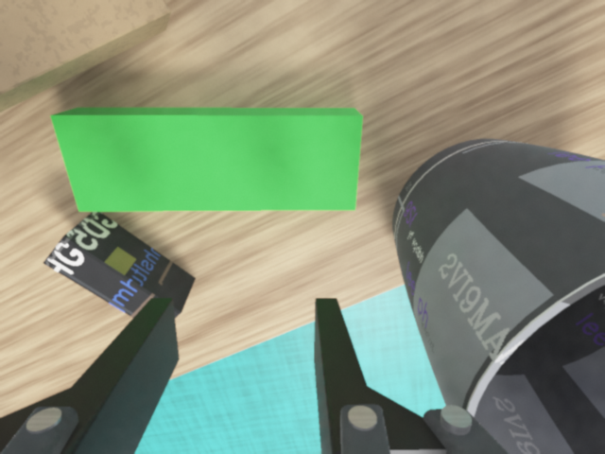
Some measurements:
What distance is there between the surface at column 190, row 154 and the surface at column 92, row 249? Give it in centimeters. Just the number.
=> 5
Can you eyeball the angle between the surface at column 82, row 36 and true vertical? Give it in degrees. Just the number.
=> 65
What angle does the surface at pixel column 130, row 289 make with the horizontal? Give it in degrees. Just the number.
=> 1
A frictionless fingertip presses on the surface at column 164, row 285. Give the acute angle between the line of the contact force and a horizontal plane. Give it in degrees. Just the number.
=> 0
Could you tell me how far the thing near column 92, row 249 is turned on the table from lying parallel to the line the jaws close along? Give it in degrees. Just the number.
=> 43
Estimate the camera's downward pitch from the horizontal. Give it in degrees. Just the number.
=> 63
